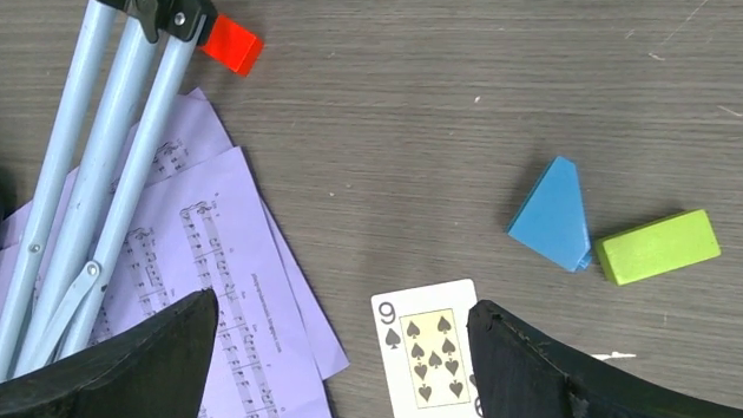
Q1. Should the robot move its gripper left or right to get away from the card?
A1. left

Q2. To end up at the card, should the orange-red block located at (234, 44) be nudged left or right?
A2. right

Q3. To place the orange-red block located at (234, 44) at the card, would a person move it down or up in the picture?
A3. down

